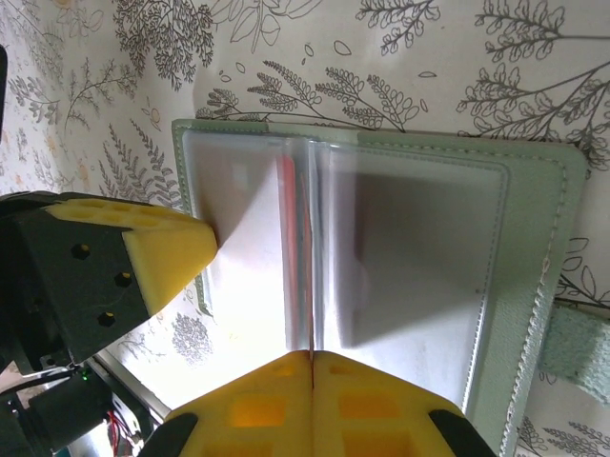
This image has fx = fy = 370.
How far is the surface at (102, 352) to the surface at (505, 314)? 42.0 cm
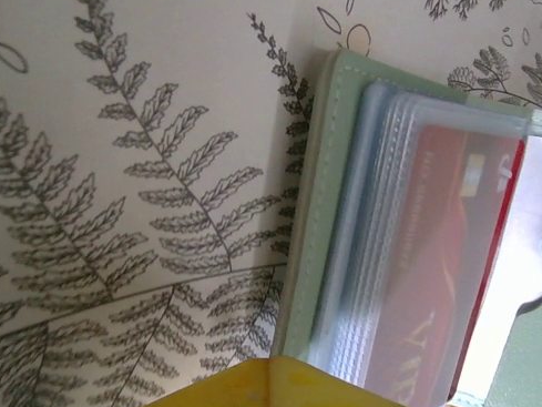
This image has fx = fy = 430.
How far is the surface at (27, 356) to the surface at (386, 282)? 7.6 cm
